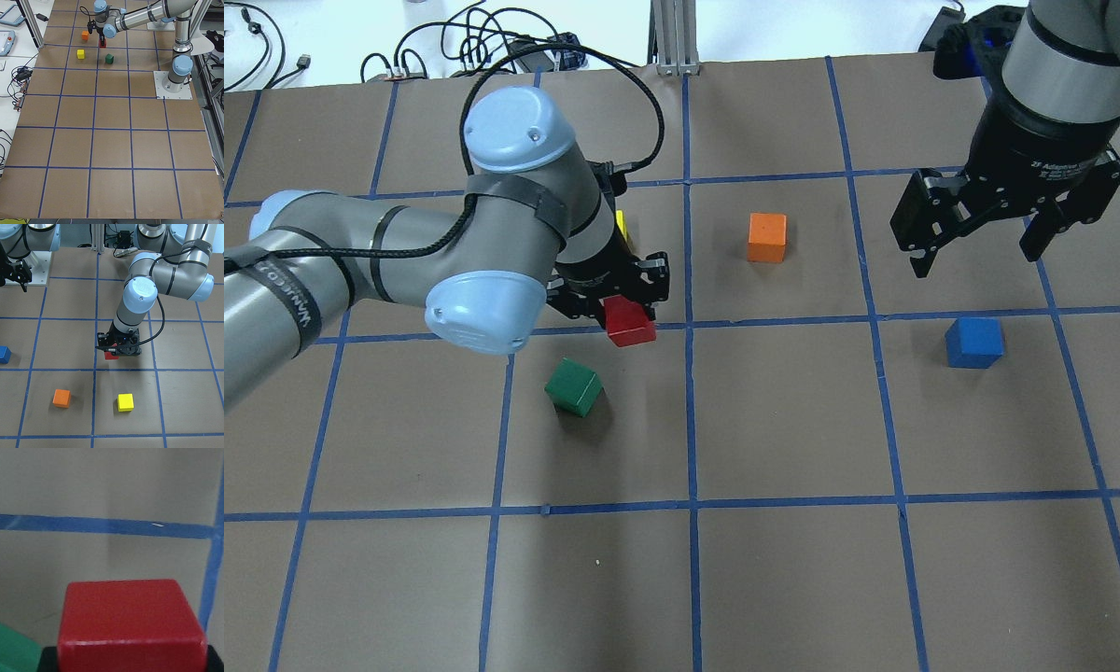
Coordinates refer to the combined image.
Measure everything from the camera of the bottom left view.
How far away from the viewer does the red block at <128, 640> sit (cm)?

~12.9 centimeters

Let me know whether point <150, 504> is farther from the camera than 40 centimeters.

no

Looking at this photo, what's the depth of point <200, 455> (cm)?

~25.3 centimeters

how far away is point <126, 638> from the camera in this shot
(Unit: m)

~0.130 meters

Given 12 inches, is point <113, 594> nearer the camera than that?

yes

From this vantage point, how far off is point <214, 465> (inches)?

~10.1 inches

